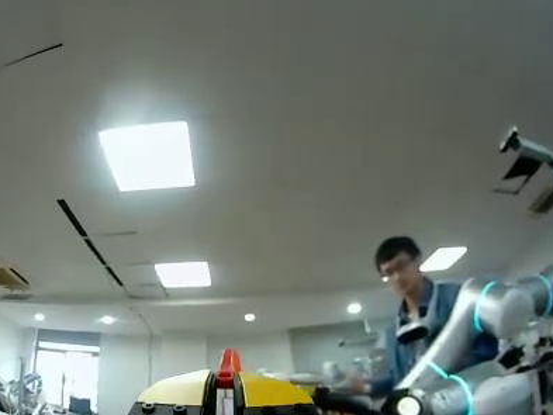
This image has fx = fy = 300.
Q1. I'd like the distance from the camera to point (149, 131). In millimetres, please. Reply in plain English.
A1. Point (149, 131) appears at a camera distance of 1700 mm.

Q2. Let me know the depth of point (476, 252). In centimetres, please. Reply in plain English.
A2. The range from the camera to point (476, 252) is 415.6 cm.

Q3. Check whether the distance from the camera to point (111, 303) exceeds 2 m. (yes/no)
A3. yes

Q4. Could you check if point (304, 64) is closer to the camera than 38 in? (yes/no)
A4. no

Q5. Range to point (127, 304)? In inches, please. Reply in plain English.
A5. The range from the camera to point (127, 304) is 143.1 in.

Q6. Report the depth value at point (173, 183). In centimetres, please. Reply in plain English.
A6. The distance from the camera to point (173, 183) is 210.0 cm.

